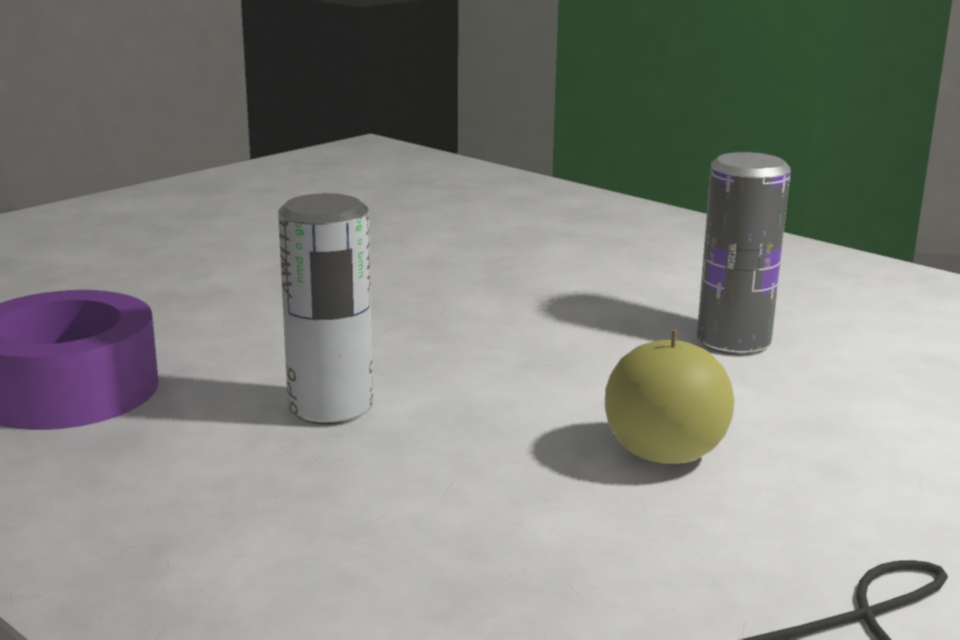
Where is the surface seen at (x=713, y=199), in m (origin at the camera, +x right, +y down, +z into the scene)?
(0.158, -0.082, 0.832)

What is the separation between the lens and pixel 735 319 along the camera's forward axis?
846mm

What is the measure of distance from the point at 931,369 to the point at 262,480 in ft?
1.51

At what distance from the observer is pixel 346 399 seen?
0.74m

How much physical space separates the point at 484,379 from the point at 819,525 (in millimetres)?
253

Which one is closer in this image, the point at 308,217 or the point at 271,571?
the point at 271,571

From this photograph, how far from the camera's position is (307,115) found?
3.46 metres

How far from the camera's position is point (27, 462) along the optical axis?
703mm

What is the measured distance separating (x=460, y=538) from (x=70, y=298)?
0.34 meters

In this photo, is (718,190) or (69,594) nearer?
(69,594)

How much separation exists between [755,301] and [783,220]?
2.29 inches

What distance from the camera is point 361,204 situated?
2.371ft

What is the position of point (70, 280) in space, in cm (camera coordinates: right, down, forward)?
(-32.9, -3.2, 98.6)

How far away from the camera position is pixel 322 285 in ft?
2.34

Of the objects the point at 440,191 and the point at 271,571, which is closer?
the point at 271,571

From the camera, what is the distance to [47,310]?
0.81 metres

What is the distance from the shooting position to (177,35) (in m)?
3.59

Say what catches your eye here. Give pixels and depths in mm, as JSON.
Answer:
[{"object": "can", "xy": [326, 307], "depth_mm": 719}]
